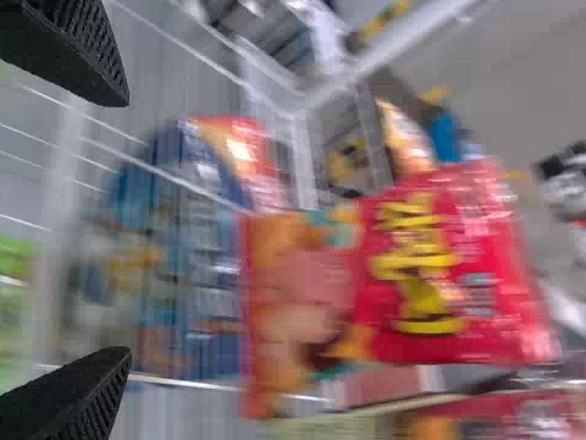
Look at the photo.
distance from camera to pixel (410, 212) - 35.2 centimetres
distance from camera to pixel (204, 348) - 42.3 centimetres
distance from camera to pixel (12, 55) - 12.6 centimetres
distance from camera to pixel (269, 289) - 36.6 centimetres
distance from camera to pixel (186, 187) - 47.4 centimetres
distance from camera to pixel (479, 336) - 29.8 centimetres
